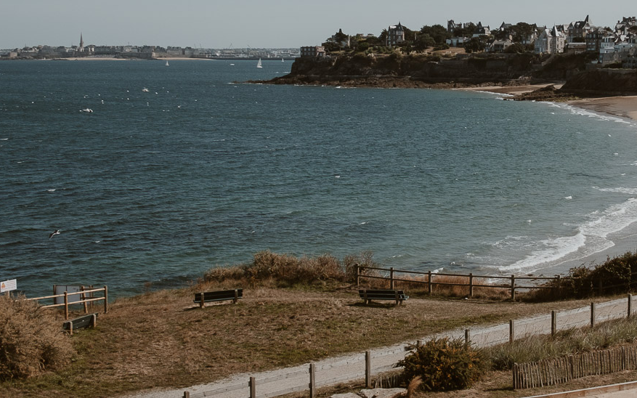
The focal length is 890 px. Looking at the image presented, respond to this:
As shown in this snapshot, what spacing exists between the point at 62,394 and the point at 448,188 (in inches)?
1680

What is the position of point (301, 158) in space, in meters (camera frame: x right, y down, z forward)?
(-1.38, -3.56, 80.15)

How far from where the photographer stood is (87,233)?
1893 inches

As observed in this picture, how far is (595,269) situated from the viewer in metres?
29.9

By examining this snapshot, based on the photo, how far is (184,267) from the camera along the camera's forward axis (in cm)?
4014

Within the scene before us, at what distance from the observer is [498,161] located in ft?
242

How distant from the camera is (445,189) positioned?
60712 mm

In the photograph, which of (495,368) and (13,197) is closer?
(495,368)

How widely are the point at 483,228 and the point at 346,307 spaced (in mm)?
21220

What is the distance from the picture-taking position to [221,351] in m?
24.2

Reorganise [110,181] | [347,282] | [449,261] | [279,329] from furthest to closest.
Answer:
[110,181] > [449,261] > [347,282] > [279,329]

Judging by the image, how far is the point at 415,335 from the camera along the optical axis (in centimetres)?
2431

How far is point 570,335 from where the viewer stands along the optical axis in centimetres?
2126

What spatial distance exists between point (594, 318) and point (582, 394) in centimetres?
700

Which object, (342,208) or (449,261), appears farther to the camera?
(342,208)

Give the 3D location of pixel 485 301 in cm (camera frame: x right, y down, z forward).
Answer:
(569, 349, 2993)

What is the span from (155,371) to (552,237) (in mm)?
26720

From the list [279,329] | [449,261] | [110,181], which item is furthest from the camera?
[110,181]

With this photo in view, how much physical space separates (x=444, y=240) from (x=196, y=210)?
54.2ft

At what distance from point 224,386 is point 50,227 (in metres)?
31.2

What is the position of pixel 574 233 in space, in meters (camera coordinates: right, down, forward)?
(13.24, 1.81, 44.98)

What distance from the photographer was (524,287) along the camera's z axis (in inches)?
1253

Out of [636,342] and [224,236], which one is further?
[224,236]
